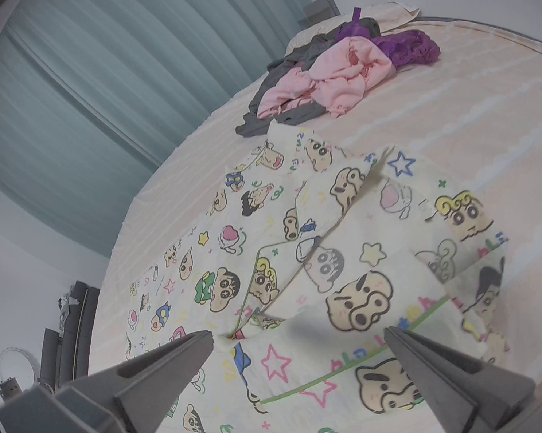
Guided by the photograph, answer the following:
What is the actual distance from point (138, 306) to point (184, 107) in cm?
143.9

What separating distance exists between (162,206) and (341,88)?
2.075ft

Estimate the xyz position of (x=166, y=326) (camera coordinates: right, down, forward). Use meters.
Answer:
(-0.177, 0.173, 0.257)

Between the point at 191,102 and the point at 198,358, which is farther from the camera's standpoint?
the point at 191,102

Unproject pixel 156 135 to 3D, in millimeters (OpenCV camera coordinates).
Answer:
(-927, -663, 1374)

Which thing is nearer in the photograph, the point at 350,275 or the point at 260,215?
the point at 350,275

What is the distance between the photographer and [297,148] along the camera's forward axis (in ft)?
0.85

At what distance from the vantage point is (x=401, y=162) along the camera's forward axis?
15.3 cm

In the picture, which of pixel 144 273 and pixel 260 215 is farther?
pixel 144 273

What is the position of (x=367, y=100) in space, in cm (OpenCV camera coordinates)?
(15.8, -20.3, 27.3)

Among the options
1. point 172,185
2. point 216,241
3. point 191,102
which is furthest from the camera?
point 191,102

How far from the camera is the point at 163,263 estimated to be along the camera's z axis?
1.214 ft

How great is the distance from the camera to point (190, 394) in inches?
6.04

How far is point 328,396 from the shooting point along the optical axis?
9.2cm

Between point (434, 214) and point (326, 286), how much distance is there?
0.11 metres

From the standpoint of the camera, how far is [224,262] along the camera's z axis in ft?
0.78

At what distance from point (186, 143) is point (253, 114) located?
748mm

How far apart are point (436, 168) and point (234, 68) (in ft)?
5.12

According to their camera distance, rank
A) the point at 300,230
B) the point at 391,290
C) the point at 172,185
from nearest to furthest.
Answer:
the point at 391,290
the point at 300,230
the point at 172,185

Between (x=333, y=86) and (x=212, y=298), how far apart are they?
1.220ft

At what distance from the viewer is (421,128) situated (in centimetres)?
18.1

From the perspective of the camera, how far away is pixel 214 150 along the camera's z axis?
1.903 feet

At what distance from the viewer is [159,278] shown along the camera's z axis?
0.35m
